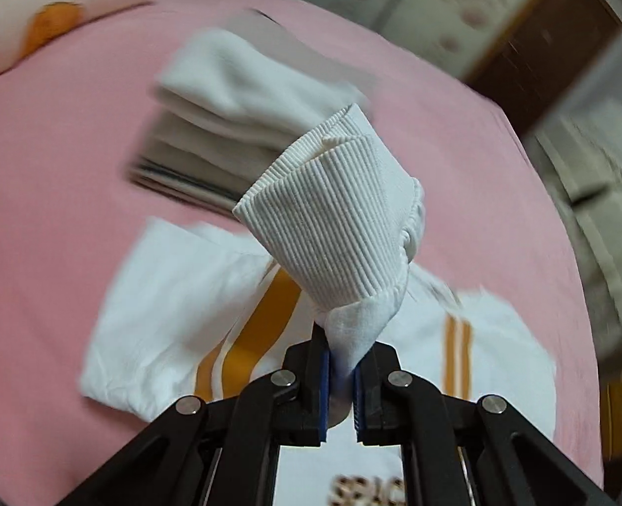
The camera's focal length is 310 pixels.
Compare the depth of the spot at pixel [93, 105] and the spot at pixel [378, 261]; which is closer to the camera?
Should be the spot at pixel [378, 261].

How long would a straight line from the spot at pixel [246, 283] to the spot at pixel [184, 105] be?
I get 18.5 cm.

What distance separates the spot at pixel [246, 283] from the camera?
28.5 cm from the camera.

Checking: how far is the spot at pixel [274, 134] from my camera right now?
Approximately 27.4 cm.

How far do you reckon the spot at pixel [533, 286] is from the spot at pixel [536, 182]?
Around 60.4 cm, point to point.

Camera distance of the spot at pixel [533, 286]?
I'd estimate 49.5 cm.

